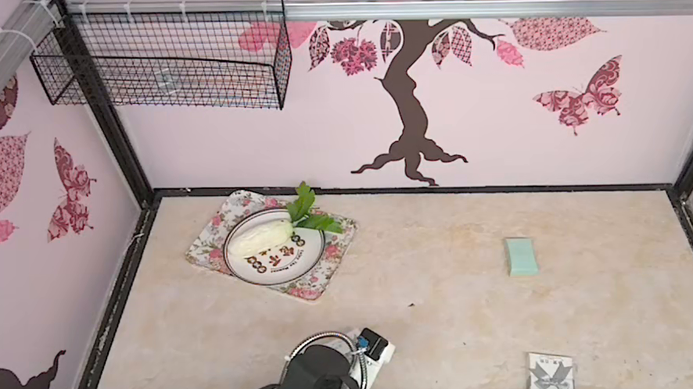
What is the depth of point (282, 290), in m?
1.066
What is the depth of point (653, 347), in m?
0.996
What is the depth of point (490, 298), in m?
1.053
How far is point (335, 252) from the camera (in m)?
1.117
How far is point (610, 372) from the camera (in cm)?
96.3
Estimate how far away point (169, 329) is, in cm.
101.5
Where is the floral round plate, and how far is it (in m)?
(263, 247), 1.096 m
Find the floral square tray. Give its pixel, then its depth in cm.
(253, 237), 108.2 cm
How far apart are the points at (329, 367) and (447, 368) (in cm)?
37.0
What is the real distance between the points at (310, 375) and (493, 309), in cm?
51.0
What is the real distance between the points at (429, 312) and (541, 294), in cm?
21.7
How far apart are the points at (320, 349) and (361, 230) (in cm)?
51.4
